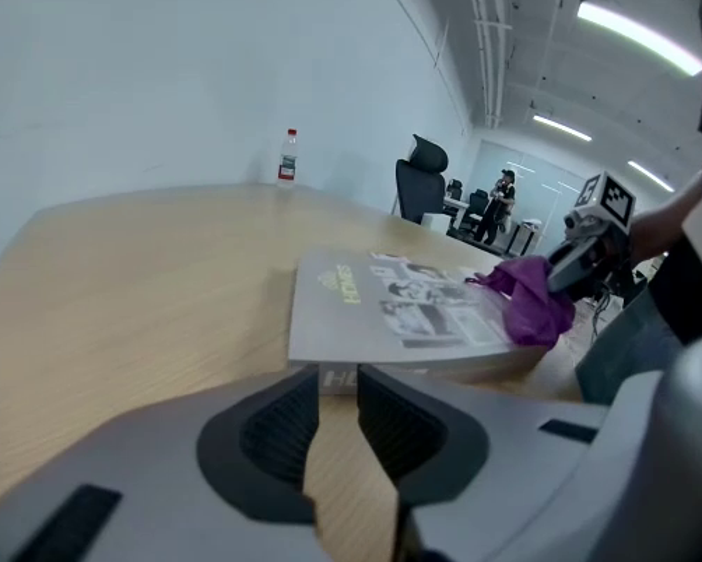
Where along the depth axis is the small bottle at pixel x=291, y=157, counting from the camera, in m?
0.725 m.

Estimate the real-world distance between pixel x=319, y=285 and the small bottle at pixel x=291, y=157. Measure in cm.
76.1 cm.

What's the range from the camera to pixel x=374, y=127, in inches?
48.7 in.

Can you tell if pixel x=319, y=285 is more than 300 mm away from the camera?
No.

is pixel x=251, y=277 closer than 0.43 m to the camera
Yes.

